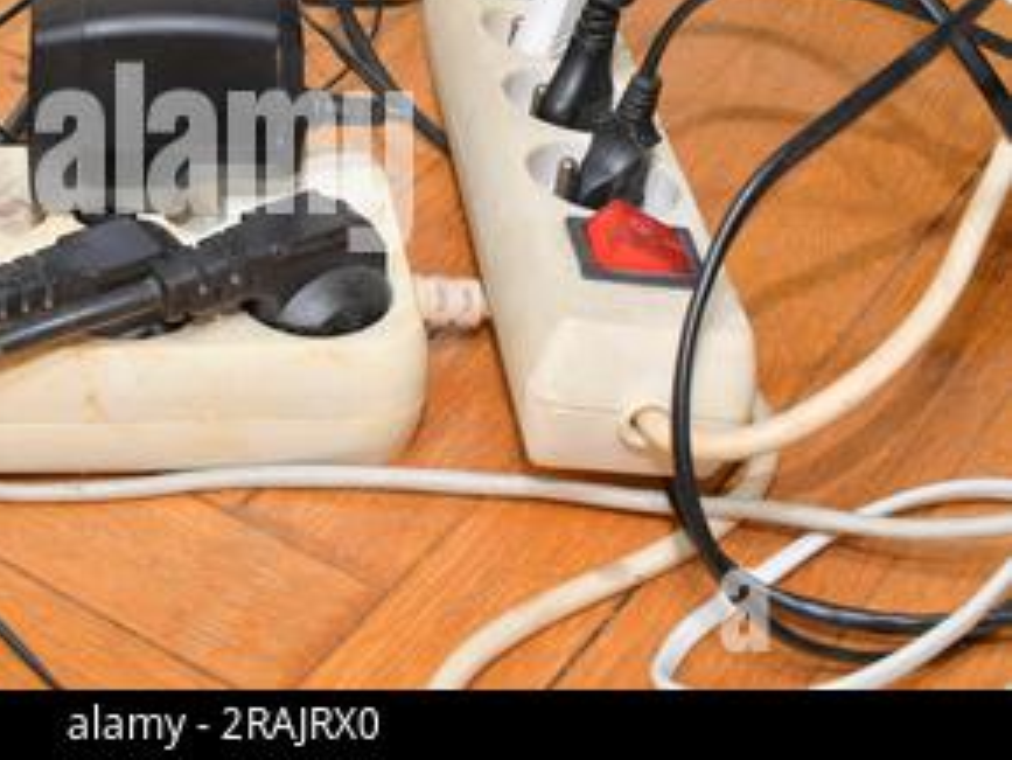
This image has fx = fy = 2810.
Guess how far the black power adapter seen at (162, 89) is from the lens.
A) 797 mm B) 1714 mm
A
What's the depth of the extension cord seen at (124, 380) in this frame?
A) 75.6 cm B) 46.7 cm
A
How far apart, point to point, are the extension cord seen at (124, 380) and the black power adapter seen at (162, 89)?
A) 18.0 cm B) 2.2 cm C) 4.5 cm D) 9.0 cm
D
